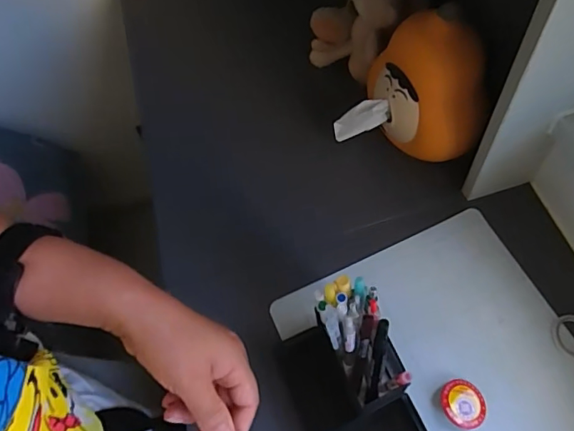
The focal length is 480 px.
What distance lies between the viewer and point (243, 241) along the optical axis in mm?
649

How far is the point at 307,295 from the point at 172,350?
9.56 inches

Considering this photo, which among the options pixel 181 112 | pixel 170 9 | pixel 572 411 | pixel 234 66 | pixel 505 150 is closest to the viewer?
pixel 572 411

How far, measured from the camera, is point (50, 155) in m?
1.234

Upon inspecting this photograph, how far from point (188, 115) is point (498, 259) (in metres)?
0.883

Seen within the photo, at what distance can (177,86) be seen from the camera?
1.151 metres

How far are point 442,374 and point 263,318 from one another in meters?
0.213

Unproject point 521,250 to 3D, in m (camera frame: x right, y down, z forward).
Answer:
(0.316, 0.047, 0.627)

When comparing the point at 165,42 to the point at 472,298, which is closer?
the point at 472,298

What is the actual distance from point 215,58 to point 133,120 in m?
0.298

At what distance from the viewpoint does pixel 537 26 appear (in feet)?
1.305

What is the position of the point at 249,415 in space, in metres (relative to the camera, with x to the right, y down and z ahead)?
(-0.028, 0.156, 0.393)

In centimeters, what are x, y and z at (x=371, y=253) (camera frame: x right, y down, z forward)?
(10.7, 4.7, 60.2)

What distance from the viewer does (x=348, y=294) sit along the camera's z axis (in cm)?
44.7

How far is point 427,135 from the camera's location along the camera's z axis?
61.7 centimetres

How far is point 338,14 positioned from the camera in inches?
29.33

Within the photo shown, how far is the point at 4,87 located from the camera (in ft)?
3.612

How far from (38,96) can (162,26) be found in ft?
1.169

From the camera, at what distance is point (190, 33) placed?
3.257 feet

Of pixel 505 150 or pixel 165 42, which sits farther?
pixel 165 42

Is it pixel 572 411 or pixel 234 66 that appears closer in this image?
pixel 572 411

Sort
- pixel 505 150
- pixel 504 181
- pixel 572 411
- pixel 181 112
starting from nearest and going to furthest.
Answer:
pixel 572 411 → pixel 505 150 → pixel 504 181 → pixel 181 112

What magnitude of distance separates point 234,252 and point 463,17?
0.401m
